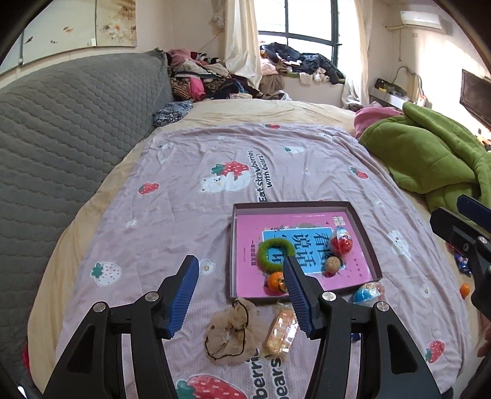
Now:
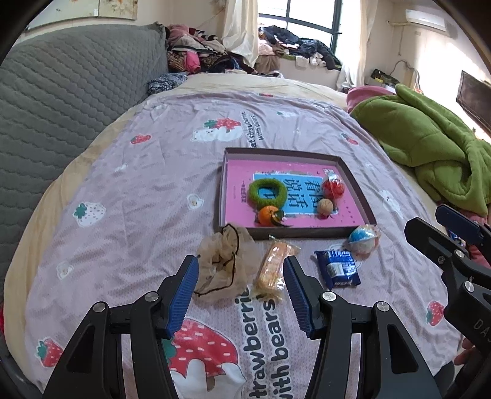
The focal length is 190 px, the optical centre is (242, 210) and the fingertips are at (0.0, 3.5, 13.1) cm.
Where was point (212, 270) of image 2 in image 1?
[225, 337]
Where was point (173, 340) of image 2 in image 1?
[194, 392]
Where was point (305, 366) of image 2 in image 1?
out of view
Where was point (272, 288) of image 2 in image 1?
[278, 352]
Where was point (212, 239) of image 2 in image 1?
[224, 310]
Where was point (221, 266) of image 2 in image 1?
[233, 332]
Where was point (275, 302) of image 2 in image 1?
[281, 360]
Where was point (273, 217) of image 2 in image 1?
[280, 285]
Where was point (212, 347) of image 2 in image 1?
[226, 397]
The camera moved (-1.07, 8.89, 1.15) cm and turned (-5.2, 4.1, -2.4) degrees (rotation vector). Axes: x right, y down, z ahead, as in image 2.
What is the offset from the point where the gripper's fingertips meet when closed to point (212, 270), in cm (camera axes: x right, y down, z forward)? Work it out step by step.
Same point in image 1: (225, 337)
Lens distortion: too large to triangulate
Depth by eye ≈ 24.2 cm
Right of the camera ≈ -4.0 cm
Down from the camera ≈ 8.0 cm
Offset = (right, down, depth) - fingertips = (-4.0, 8.0, 24.2) - (0.0, 3.5, 13.1) = (-4.0, 4.5, 11.1) cm
Between the fingers? no
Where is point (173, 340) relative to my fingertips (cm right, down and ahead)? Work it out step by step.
Same point in image 1: (194, 392)
Lens distortion: too large to triangulate
Depth by eye ≈ 18.0 cm
Right of the camera ≈ -8.4 cm
Down from the camera ≈ 15.9 cm
Offset = (right, down, depth) - fingertips = (-8.4, 15.9, 18.0) - (0.0, 3.5, 13.1) = (-8.4, 12.4, 4.9) cm
Between the fingers? no
